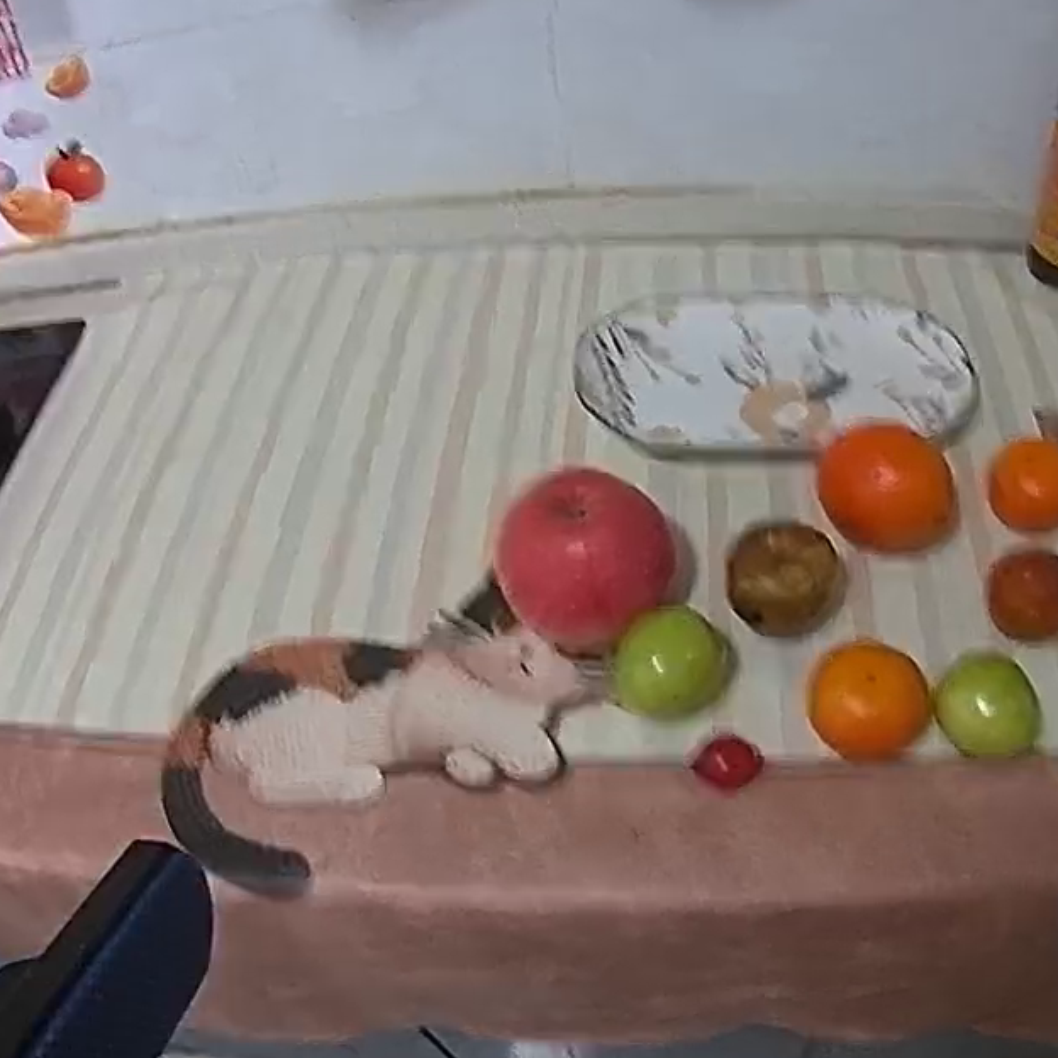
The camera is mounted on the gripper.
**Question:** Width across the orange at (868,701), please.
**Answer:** 65 mm.

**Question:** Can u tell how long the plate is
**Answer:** 278 mm.

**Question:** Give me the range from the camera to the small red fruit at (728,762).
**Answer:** 519 mm.

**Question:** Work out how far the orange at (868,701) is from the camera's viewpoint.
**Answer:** 514 mm.

